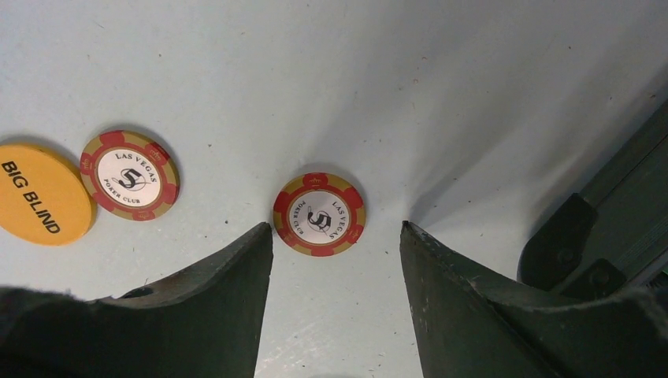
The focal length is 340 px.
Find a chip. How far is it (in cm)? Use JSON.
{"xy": [318, 205], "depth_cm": 14.5}
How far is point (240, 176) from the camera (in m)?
0.142
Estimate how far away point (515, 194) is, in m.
0.143
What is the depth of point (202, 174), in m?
0.142
